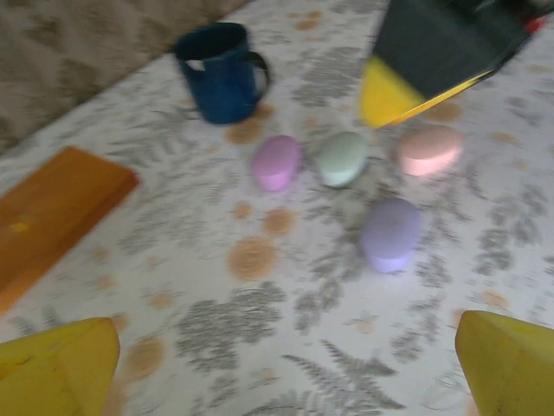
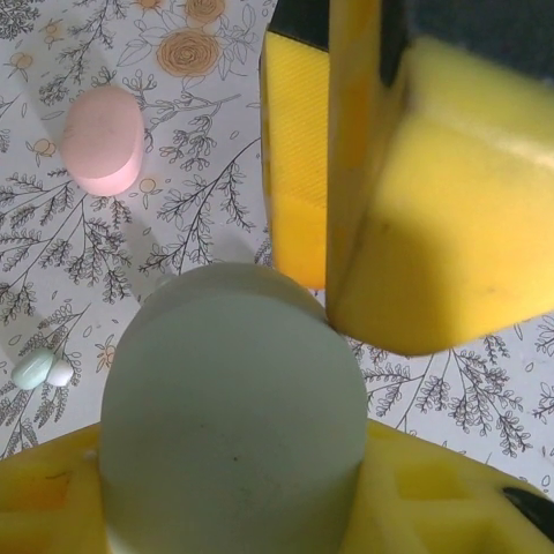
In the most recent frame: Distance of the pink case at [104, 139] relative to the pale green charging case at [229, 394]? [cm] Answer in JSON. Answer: {"answer_cm": 20.0}
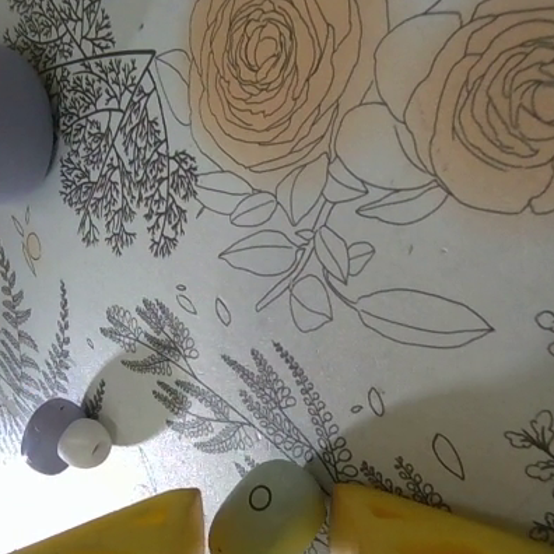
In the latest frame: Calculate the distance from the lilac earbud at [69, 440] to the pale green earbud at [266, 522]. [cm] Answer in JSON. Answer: {"answer_cm": 6.5}
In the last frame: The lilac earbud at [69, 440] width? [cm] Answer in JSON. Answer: {"answer_cm": 2.0}
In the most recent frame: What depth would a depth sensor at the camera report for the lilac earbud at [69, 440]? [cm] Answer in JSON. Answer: {"answer_cm": 13.1}
